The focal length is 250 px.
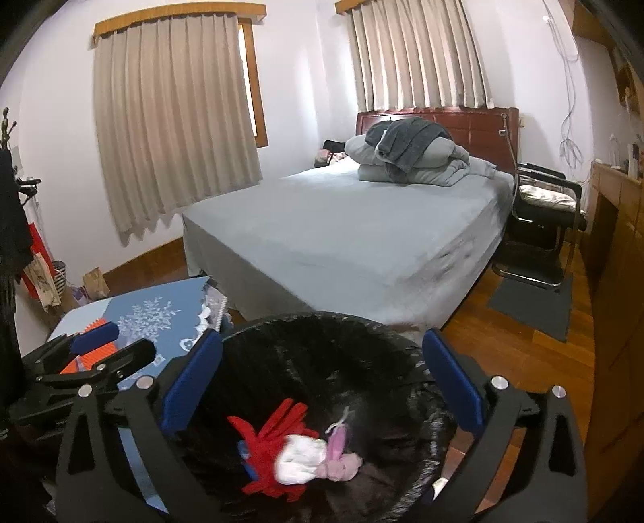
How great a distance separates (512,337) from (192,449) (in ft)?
3.640

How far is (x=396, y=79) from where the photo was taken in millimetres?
1896

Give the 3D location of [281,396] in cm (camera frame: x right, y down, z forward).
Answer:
(-6.6, 20.7, 34.3)

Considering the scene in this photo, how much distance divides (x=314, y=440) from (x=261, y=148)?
2.656 meters

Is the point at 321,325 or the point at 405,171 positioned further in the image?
the point at 405,171

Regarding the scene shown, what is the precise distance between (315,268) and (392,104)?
90.68 inches

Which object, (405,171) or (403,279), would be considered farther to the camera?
(405,171)

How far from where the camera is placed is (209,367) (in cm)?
10.1

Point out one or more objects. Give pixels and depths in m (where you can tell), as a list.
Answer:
- white wad (300, 463): 0.253 m
- grey bed (362, 225): 0.801 m
- dark mat (531, 302): 0.910 m
- black chair (543, 209)
- pink cloth (342, 467): 0.251 m
- black-lined trash bin (322, 326): 0.348 m

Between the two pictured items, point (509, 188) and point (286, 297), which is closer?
point (286, 297)

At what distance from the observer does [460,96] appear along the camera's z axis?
5.037ft

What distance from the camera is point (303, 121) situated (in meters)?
2.615

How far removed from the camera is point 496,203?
110.7 cm

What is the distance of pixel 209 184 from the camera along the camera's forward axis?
2.046 meters

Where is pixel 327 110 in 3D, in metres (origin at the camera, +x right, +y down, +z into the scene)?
(0.045, -1.987, 2.755)

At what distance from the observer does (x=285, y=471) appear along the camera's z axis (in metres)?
0.238

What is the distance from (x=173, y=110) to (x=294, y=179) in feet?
4.391

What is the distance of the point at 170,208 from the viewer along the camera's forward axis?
187.6 cm
